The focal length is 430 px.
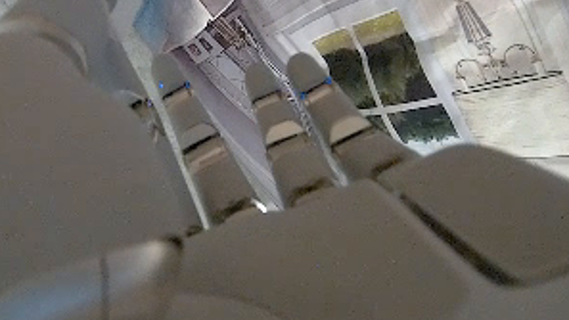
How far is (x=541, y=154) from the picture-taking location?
2.006ft

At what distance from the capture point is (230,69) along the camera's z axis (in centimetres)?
85.4

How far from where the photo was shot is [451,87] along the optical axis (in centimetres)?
60.5

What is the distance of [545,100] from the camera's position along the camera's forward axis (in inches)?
21.98

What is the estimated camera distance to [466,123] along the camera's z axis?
627 mm

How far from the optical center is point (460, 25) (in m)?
0.551

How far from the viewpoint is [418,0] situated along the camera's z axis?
55.9 centimetres

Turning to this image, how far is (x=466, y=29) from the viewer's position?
0.551m

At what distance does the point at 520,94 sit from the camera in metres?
0.567
